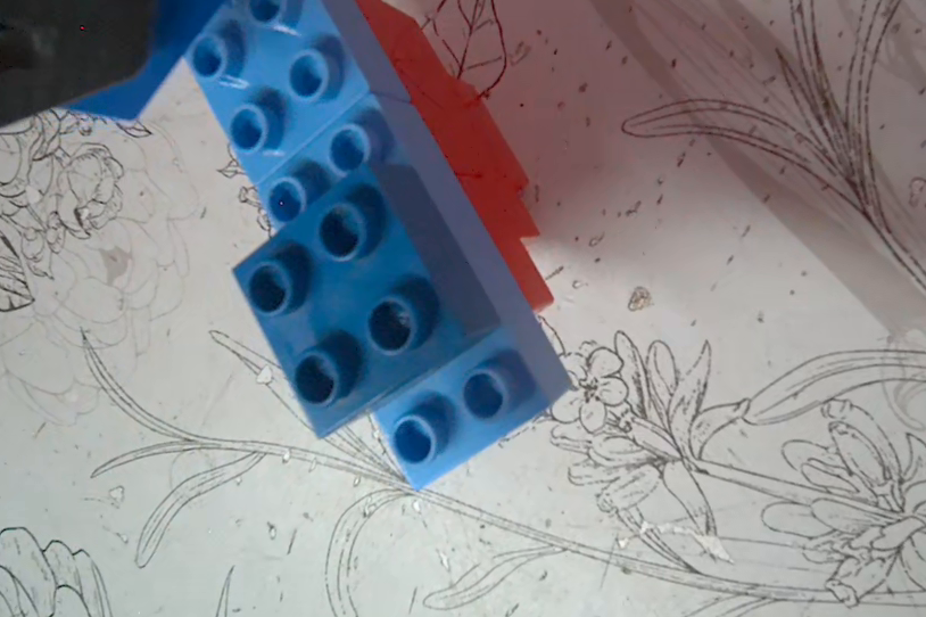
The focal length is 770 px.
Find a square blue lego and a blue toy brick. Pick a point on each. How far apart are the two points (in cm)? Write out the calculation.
Square blue lego: pixel (365, 295), depth ~ 12.2 cm
Blue toy brick: pixel (479, 399), depth ~ 13.1 cm
Gap across the image ~ 2.5 cm
Depth gap = 13.1 - 12.2 = 0.9 cm
Distance = sqrt(gap across the image**2 + depth gap**2) = sqrt(2.5**2 + 0.9**2) = 2.7 cm
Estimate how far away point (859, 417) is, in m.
0.186
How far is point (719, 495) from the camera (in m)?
0.198
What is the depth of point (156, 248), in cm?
25.8
